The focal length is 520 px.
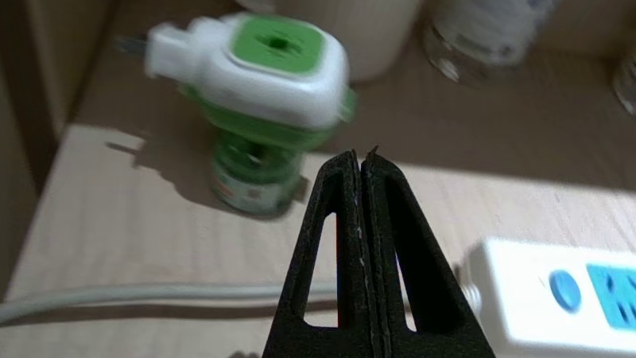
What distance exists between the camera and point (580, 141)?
353 mm

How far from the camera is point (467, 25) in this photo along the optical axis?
0.332 metres

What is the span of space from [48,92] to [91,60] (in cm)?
7.2

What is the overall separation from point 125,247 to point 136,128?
0.243 ft

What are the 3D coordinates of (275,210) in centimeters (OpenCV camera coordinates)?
(-2.1, 1.6, 25.6)

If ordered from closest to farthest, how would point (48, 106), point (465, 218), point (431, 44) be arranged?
point (48, 106), point (465, 218), point (431, 44)

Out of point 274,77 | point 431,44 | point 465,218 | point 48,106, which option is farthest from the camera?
point 431,44

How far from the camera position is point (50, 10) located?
222 millimetres

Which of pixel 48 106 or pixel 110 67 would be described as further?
pixel 110 67

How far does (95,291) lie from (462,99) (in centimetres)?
25.9

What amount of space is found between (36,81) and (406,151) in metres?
0.197

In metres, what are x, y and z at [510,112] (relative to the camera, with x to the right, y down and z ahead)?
(0.133, -0.046, 0.358)

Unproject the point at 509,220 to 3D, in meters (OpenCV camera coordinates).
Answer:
(0.107, 0.024, 0.291)

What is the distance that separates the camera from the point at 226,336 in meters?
0.212

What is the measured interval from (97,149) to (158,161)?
0.031 m

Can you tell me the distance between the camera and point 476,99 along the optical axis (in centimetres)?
35.8

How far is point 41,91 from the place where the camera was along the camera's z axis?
228 millimetres

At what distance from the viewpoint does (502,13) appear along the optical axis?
1.042ft

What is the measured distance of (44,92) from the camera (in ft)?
0.752

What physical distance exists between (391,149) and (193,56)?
0.145 m

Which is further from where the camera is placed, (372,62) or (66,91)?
(372,62)

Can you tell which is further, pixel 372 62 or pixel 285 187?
pixel 372 62

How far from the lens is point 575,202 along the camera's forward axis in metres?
0.313
